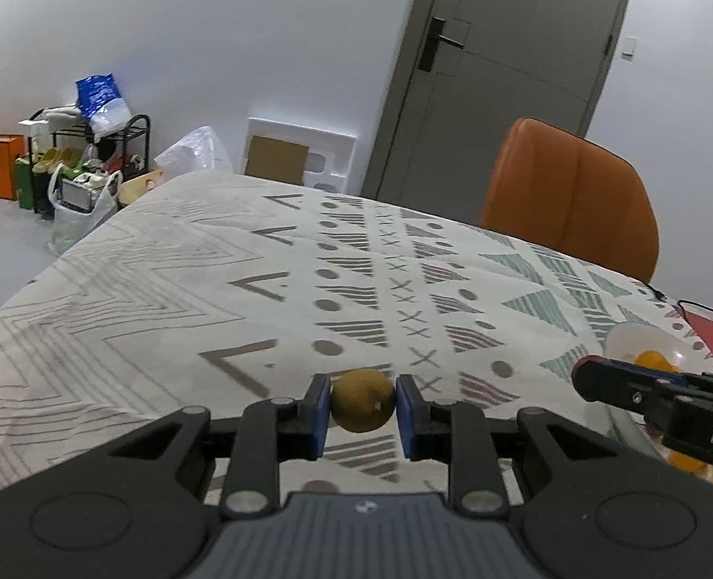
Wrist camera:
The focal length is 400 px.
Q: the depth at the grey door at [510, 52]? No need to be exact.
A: 135 centimetres
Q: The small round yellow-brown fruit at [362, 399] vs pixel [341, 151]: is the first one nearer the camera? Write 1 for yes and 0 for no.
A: 1
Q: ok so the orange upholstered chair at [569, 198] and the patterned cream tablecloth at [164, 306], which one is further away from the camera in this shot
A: The orange upholstered chair
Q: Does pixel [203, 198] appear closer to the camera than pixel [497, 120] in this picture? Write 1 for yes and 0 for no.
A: 1
